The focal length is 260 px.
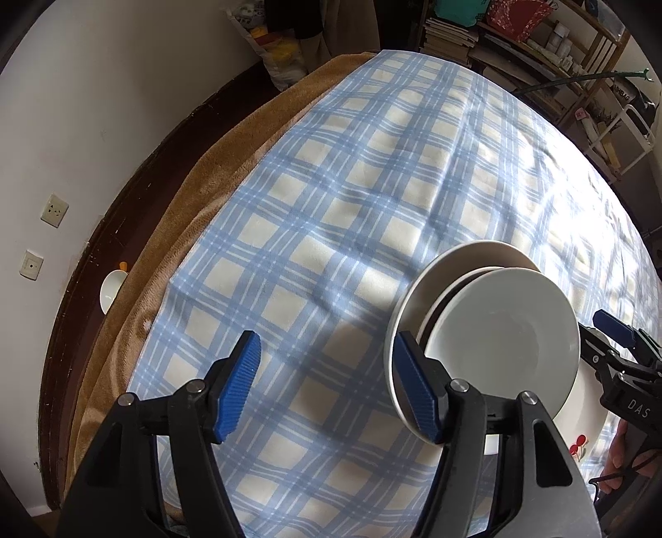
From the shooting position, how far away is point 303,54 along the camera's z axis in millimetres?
686

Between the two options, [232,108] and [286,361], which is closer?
[286,361]

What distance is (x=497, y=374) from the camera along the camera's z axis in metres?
0.11

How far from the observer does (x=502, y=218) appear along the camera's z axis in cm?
20.0

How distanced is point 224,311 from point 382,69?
395 mm

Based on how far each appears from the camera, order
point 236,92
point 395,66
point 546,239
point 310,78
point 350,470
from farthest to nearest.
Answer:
point 236,92, point 310,78, point 395,66, point 546,239, point 350,470

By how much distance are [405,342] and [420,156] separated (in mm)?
205

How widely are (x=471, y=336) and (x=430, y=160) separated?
7.14 inches

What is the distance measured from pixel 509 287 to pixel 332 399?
0.14m

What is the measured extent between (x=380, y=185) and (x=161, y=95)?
0.87 meters

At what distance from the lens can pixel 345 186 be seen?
230 mm

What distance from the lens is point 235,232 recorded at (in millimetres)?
219

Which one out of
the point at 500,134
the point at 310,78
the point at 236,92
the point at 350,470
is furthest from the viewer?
the point at 236,92

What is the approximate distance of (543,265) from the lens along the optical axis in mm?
191

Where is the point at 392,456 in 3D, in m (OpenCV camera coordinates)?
(0.050, 0.144, 0.153)

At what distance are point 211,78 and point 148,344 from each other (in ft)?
3.24

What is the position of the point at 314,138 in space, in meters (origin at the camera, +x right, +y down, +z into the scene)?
(-0.014, -0.140, 0.247)

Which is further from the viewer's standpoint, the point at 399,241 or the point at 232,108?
the point at 232,108

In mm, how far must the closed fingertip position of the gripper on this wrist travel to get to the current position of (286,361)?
67

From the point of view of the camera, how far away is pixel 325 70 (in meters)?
0.34

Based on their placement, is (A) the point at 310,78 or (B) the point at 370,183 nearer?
(B) the point at 370,183

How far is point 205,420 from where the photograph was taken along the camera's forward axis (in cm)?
6.0

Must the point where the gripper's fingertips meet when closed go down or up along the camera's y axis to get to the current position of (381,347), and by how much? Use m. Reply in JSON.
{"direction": "down", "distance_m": 0.023}

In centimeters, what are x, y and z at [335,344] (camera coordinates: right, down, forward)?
(0.6, 5.5, 18.2)

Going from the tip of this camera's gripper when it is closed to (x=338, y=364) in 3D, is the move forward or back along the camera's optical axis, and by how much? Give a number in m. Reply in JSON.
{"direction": "forward", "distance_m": 0.047}

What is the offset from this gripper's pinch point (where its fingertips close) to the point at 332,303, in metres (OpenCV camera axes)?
(0.004, -0.009, 0.060)

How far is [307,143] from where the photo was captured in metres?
0.24
